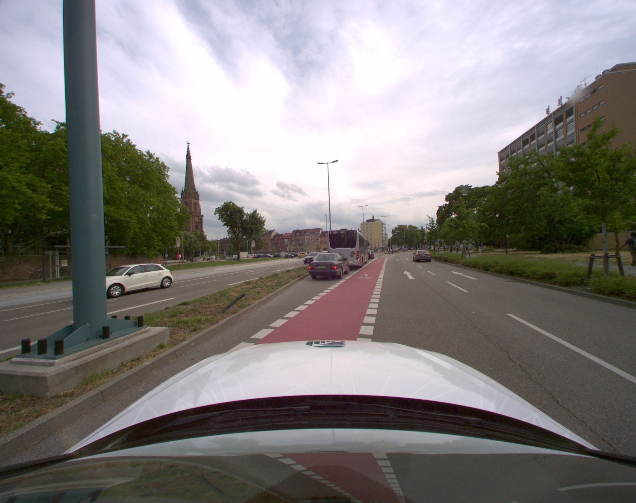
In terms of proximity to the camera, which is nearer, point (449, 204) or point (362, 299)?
point (362, 299)

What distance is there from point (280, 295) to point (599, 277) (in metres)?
9.70

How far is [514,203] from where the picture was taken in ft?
88.7

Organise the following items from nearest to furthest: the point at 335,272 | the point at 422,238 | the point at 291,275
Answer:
the point at 335,272 → the point at 291,275 → the point at 422,238

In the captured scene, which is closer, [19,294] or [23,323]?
[23,323]

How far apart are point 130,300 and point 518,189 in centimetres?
3594

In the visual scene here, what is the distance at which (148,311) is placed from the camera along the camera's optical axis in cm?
691

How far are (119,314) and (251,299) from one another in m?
3.70

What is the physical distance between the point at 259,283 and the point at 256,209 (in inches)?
1443

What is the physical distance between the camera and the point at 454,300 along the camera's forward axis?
23.0ft

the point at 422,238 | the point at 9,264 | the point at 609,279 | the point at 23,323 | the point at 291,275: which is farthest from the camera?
the point at 422,238

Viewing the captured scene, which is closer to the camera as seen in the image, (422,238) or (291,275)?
(291,275)

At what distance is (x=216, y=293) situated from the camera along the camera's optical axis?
28.3 feet

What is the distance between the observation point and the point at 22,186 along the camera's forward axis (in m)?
15.5

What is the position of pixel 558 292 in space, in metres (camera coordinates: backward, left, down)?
(-7.92, -7.85, 1.39)

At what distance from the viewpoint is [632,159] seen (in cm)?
712

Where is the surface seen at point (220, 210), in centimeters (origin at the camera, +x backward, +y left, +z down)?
(-4335, 1858, -716)

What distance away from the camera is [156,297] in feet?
30.9

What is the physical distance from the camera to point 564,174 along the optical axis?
7.80 meters

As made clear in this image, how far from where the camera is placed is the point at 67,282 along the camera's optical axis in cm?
1723

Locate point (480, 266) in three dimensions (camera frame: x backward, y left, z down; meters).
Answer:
(-15.79, -10.47, 1.05)

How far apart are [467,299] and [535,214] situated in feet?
87.7

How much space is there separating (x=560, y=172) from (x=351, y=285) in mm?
8279
